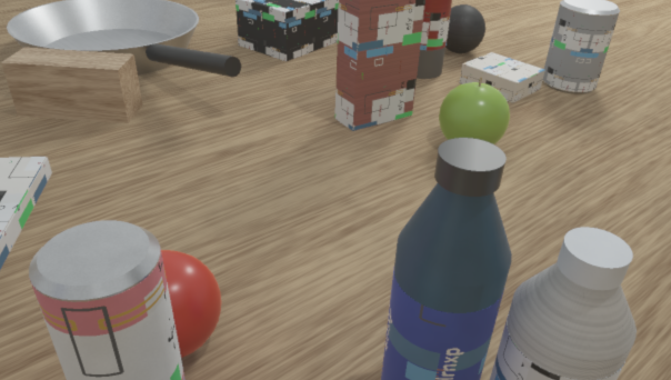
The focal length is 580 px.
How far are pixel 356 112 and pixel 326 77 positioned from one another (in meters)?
0.16

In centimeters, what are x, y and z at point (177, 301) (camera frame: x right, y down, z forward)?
(-9.2, 6.5, 33.8)

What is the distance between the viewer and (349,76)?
2.058ft

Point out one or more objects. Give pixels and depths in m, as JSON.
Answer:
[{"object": "can", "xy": [114, 339], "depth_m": 0.248}, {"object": "box", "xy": [288, 20], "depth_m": 0.799}, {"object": "bottle", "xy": [559, 356], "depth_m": 0.258}, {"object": "block", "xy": [73, 85], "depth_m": 0.630}]

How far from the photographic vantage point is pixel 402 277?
278 mm

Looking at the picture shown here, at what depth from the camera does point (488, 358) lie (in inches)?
14.87

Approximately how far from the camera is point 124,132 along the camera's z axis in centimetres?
63.1

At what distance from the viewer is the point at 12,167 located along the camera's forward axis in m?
0.53

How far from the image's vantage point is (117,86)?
0.63 metres

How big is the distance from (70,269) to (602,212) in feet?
1.51

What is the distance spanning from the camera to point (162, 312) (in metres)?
0.27

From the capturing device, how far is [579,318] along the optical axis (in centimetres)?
25.5

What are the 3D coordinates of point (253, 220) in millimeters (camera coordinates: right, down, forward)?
(-70, 27, 503)

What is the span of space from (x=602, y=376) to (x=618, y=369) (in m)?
0.01
